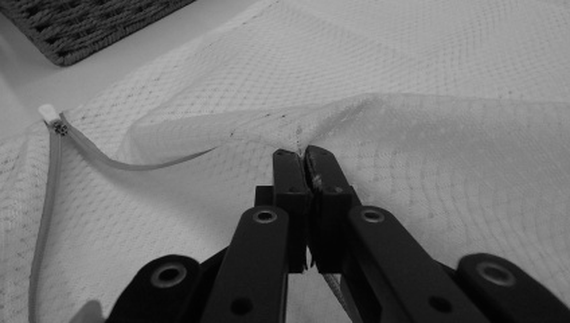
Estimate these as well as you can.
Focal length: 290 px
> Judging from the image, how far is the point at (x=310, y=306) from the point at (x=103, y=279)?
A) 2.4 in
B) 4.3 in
B
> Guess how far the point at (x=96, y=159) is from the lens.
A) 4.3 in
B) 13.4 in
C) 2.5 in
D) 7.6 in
D
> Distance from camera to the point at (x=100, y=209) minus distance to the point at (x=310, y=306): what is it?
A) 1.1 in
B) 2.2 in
B
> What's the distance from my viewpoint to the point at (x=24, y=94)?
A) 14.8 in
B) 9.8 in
B
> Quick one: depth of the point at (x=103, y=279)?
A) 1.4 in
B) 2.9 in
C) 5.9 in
C
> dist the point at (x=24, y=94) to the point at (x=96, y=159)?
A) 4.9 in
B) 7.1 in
A
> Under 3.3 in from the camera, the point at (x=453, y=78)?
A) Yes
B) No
B
